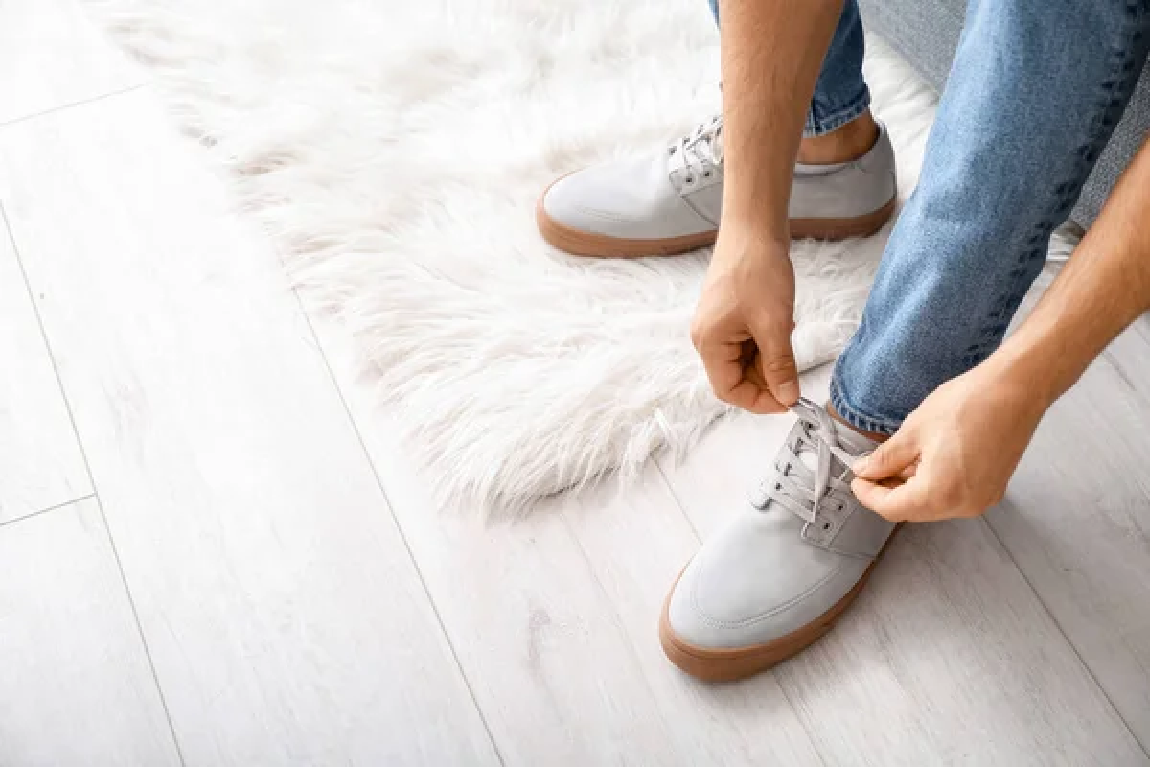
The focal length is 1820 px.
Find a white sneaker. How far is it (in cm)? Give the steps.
Pixel: (696, 198)
Edge pixels: (535, 209), (896, 186)
Size in pixels = √((896 − 535)² + (209 − 186)²) = 362 px
Actual size ≈ 29.0 cm
Depth = focal length × actual size / size in pixels = 1820 × 29.0 / 362 = 145.8 cm
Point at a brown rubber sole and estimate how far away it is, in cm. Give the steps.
Pixel: (704, 238)
Edge pixels: (551, 242), (888, 219)
Size in pixels = √((888 − 551)² + (242 − 219)²) = 338 px
Actual size ≈ 27.5 cm
Depth = focal length × actual size / size in pixels = 1820 × 27.5 / 338 = 148.1 cm
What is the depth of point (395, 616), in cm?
131.4
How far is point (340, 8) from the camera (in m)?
1.663
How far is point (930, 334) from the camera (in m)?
1.151
